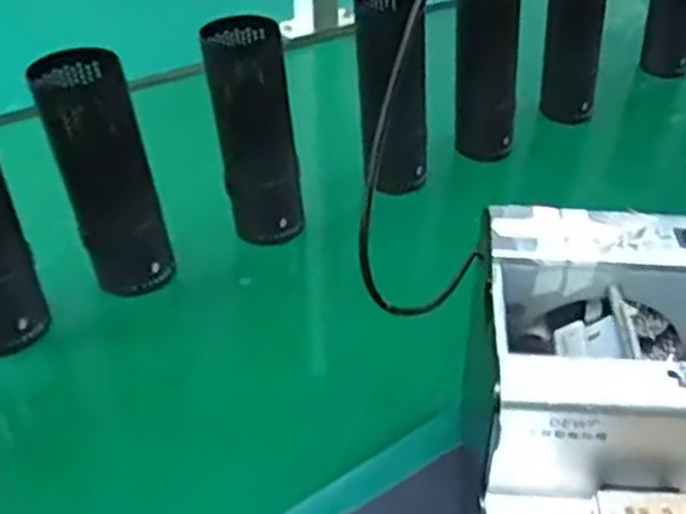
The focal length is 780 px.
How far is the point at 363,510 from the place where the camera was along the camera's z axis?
1.381 feet

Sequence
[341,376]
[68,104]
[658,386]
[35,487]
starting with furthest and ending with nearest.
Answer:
[341,376], [35,487], [68,104], [658,386]

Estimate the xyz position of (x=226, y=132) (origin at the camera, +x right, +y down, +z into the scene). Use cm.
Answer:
(-8.3, -9.1, 57.7)

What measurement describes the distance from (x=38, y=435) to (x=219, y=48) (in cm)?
29.5

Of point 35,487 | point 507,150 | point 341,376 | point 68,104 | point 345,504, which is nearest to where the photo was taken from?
point 345,504

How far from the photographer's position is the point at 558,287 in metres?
0.364

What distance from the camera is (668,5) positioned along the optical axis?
0.856 meters

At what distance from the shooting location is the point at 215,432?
2.024ft

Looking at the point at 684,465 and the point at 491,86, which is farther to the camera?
the point at 491,86

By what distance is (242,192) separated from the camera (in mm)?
599

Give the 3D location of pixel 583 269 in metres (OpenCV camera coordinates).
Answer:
(0.113, 0.006, 0.355)

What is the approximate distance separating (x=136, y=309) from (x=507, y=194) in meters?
0.350

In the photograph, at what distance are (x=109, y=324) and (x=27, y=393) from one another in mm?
70

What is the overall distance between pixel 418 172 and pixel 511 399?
397 millimetres

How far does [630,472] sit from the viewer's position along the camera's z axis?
323 mm

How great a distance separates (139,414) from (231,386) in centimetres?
7.0

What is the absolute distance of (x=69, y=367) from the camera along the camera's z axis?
0.585 meters

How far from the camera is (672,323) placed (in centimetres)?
37.5

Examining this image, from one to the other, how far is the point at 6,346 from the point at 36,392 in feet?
0.173

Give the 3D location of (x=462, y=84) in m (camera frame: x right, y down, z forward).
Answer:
(0.108, -0.156, 0.689)

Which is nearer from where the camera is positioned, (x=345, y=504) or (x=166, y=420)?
(x=345, y=504)

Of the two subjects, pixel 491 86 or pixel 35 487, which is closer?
pixel 35 487

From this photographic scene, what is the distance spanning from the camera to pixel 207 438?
61.4cm
